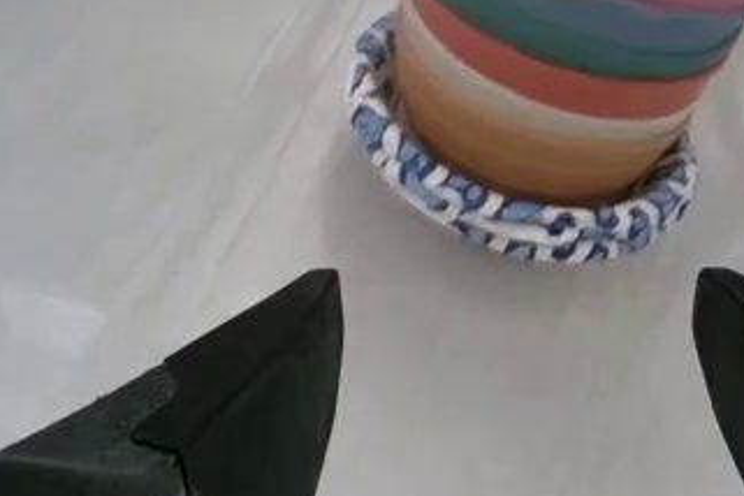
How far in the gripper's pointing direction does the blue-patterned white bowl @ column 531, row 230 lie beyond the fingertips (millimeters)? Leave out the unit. 199
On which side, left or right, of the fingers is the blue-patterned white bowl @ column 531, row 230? right
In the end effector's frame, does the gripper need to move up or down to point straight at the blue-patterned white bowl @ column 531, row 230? down
